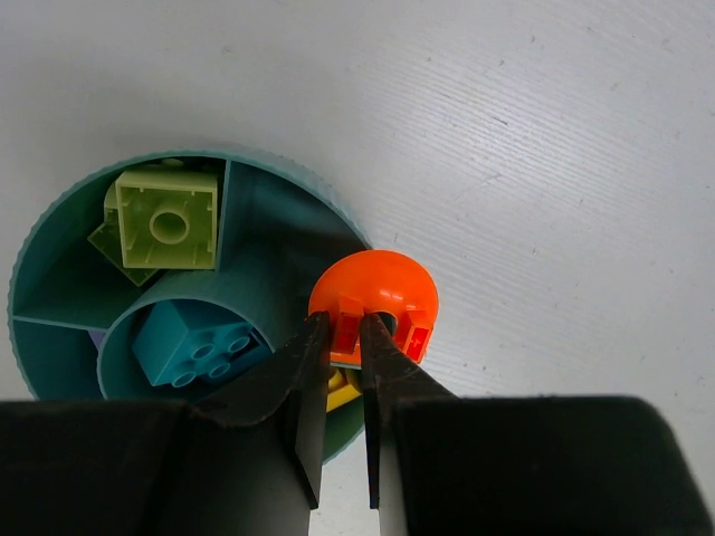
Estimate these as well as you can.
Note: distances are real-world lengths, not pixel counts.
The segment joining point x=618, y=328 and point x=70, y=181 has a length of 0.351 m.
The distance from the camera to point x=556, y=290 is 0.282 m.
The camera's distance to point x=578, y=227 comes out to 0.270 m.
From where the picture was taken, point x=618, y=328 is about 0.295 m away.
